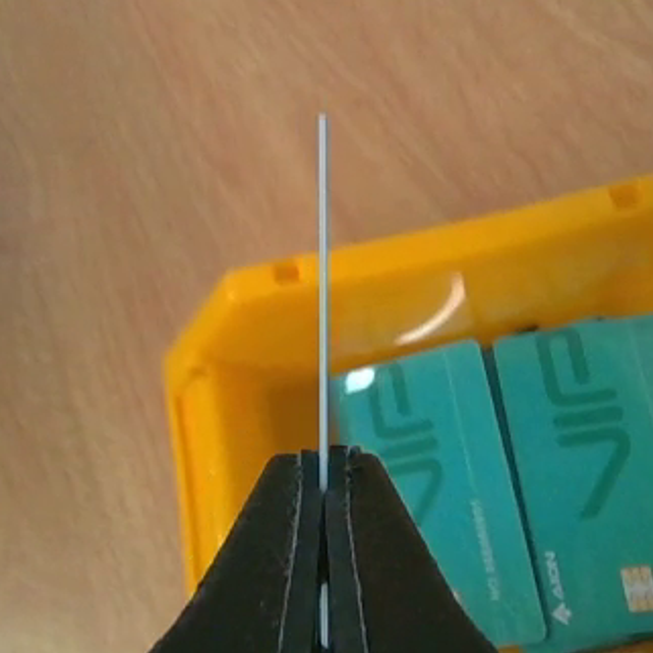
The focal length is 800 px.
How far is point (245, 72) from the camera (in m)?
0.340
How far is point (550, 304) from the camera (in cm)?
24.0
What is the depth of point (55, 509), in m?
0.280
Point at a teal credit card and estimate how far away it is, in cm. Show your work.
Position in the image: (623, 507)
Edges: (579, 325), (640, 636)
Size in pixels = √((640 − 579)² + (636 − 325)²) = 317 px
Physical size ≈ 8.6 cm
Depth = focal length × physical size / size in pixels = 800 × 8.6 / 317 = 21.7 cm
